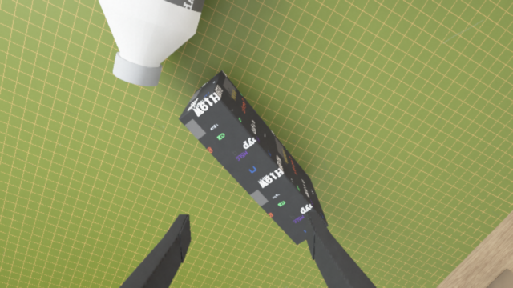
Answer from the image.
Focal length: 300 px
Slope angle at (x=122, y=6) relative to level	15 deg
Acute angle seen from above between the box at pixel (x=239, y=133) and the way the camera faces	34 deg
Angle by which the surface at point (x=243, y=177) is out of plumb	90 deg
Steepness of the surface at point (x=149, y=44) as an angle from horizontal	39 deg
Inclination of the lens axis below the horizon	66 deg
